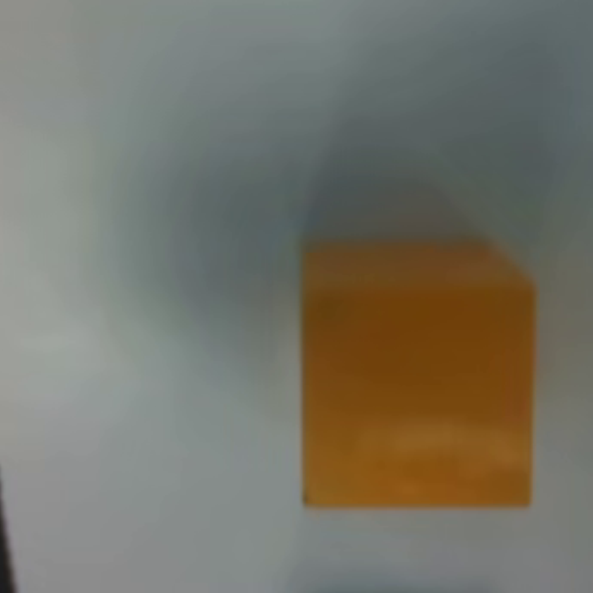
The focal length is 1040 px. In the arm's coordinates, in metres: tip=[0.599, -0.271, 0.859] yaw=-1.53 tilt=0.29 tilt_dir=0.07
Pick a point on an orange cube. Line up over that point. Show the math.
Orange cube: pixel (418, 373)
Spot straight below the gripper: (328, 360)
Gap right in the picture ≈ 0.015 m
Gap up in the picture ≈ -0.003 m
Picture right, in the arm's axes = (cos(yaw), sin(yaw)) = (cos(-1.53), sin(-1.53)) = (0.041, -0.999)
Picture up, in the arm's axes = (-sin(yaw), cos(yaw)) = (0.999, 0.041)
Move = gap right × picture right + gap up × picture up = 0.015 × (0.041, -0.999) + (-0.003) × (0.999, 0.041) = (-0.002, -0.015) m
Target = tip + move = (0.599, -0.271) + (-0.002, -0.015) = (0.597, -0.286) m
Distance to move = √((-0.002)² + (-0.015)²) = 0.015 m
Already lined up (within 0.02 m)? 0.015 < 0.02, so yes
